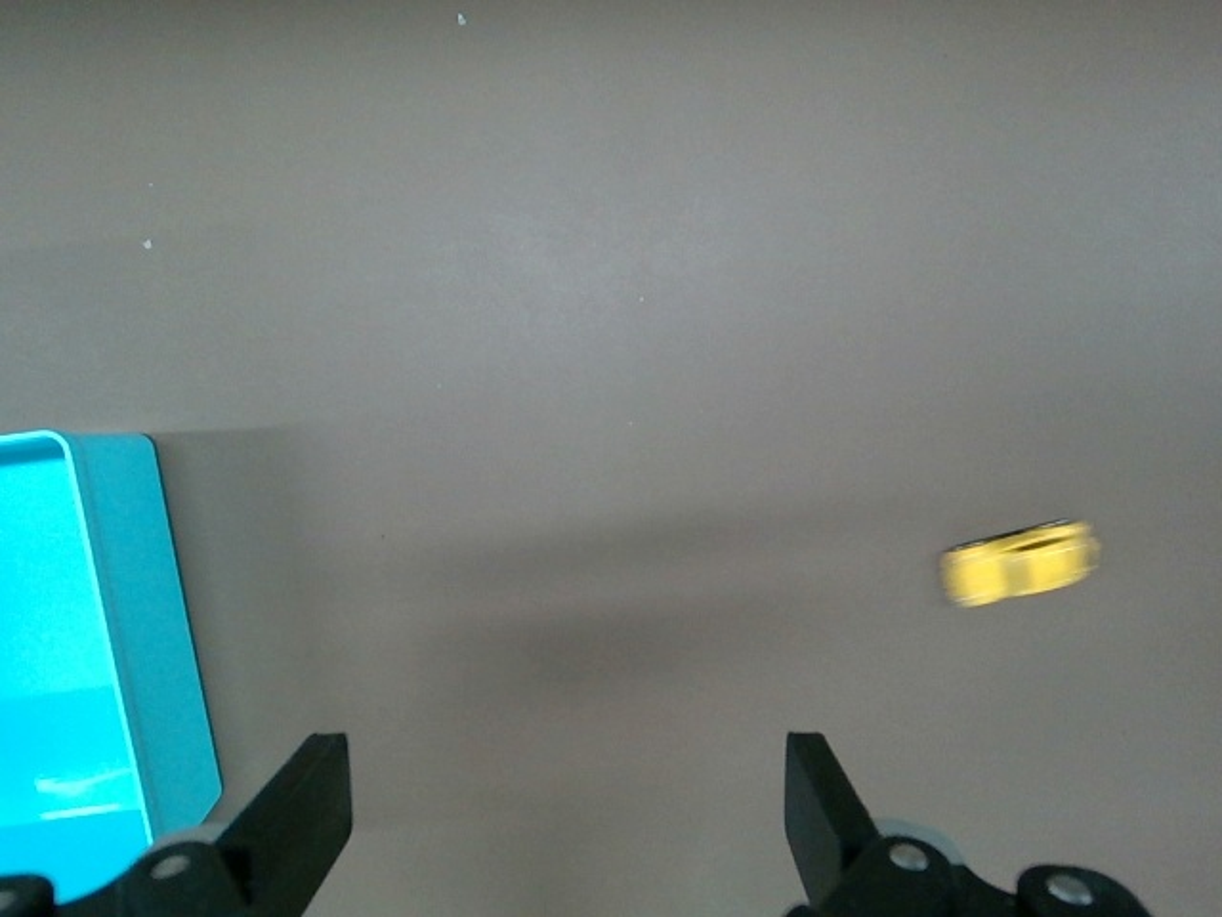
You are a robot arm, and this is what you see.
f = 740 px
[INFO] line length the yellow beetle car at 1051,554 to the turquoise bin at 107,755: 773 mm
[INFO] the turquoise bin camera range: 594 mm
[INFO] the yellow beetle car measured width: 52 mm
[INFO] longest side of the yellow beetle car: 127 mm
